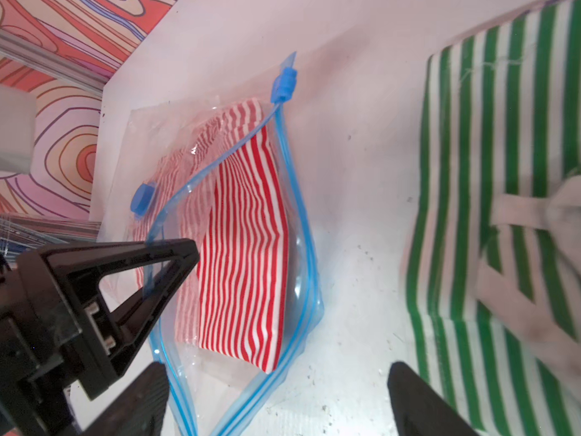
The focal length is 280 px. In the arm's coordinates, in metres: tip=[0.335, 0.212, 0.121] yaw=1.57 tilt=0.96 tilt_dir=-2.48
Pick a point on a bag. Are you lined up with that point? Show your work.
Bag: pixel (261, 318)
Where the gripper would land if lowered straight down: (393, 339)
Offset right in the picture ≈ -0.100 m
Offset up in the picture ≈ 0.007 m
Picture right, in the arm's axes = (cos(yaw), sin(yaw)) = (cos(1.57), sin(1.57)) = (0.001, 1.000)
Picture up, in the arm's axes = (-sin(yaw), cos(yaw)) = (-1.000, 0.001)
Move = offset right * picture right + offset up * picture up = -0.100 * (0.001, 1.000) + 0.007 * (-1.000, 0.001) = (-0.007, -0.100) m
Goal = tip + move = (0.335, 0.212) + (-0.007, -0.100) = (0.328, 0.112) m
Length of the move = sqrt((-0.007)^2 + (-0.100)^2) = 0.100 m
Lined up (within 0.02 m)? 0.100 >= 0.02, so no
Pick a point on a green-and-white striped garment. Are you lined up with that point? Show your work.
Green-and-white striped garment: pixel (528, 84)
Where the gripper would land if lowered straight down: (393, 339)
Offset right in the picture ≈ 0.080 m
Offset up in the picture ≈ 0.111 m
Picture right, in the arm's axes = (cos(yaw), sin(yaw)) = (cos(1.57), sin(1.57)) = (0.001, 1.000)
Picture up, in the arm's axes = (-sin(yaw), cos(yaw)) = (-1.000, 0.001)
Move = offset right * picture right + offset up * picture up = 0.080 * (0.001, 1.000) + 0.111 * (-1.000, 0.001) = (-0.111, 0.080) m
Goal = tip + move = (0.335, 0.212) + (-0.111, 0.080) = (0.224, 0.292) m
Length of the move = sqrt((-0.111)^2 + 0.080^2) = 0.137 m
Lined up (within 0.02 m)? 0.137 >= 0.02, so no
